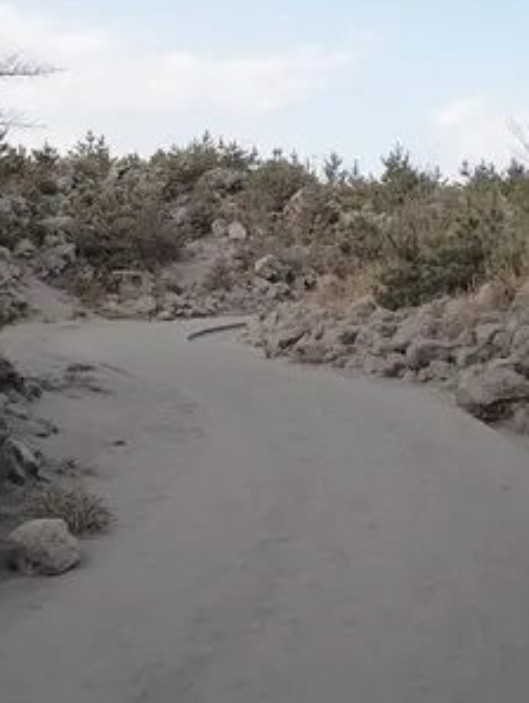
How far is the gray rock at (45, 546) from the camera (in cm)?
512.1
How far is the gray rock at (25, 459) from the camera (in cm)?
635.5
